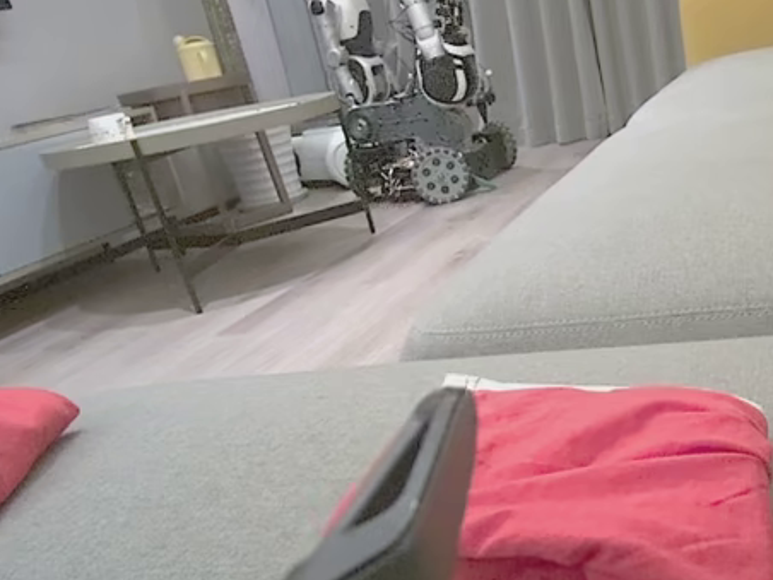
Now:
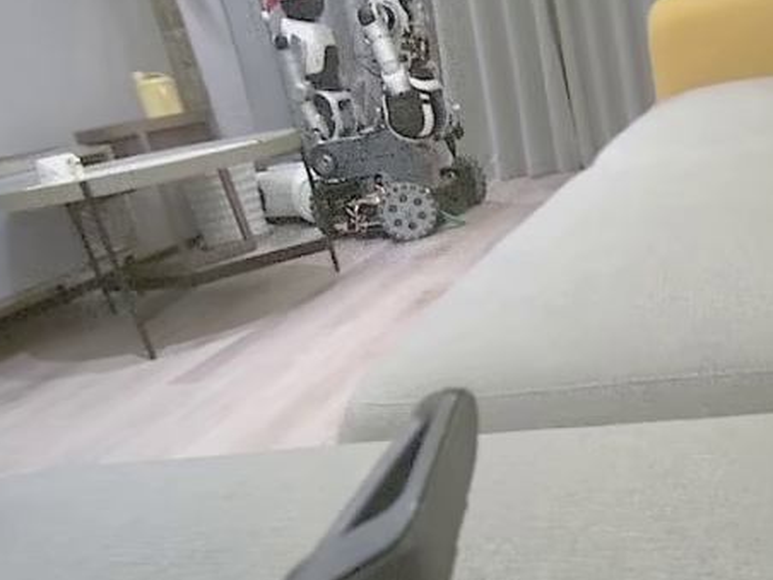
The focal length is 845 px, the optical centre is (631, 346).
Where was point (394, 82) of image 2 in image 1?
[428, 48]
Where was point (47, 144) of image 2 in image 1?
[92, 106]
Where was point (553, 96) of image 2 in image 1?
[583, 63]
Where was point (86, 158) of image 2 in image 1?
[133, 118]
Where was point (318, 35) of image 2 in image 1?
[353, 0]
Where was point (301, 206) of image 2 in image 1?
[336, 169]
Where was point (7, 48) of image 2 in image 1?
[54, 11]
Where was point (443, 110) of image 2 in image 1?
[476, 75]
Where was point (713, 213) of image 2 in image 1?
[746, 166]
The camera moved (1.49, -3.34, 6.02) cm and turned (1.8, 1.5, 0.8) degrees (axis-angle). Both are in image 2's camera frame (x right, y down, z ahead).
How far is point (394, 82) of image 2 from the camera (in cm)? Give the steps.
In image 1: (428, 48)
Lens distortion: small
Without the rotation = (428, 48) rotated by (-1.8, -1.5, -0.8) degrees = (403, 79)
Parallax in x = 403 - 394 = 9 px, too small to triangulate
Depth by eye ≈ 295.1 cm
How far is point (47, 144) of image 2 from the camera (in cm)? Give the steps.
In image 1: (92, 106)
Lens distortion: too large to triangulate
Depth by eye ≈ 289.4 cm
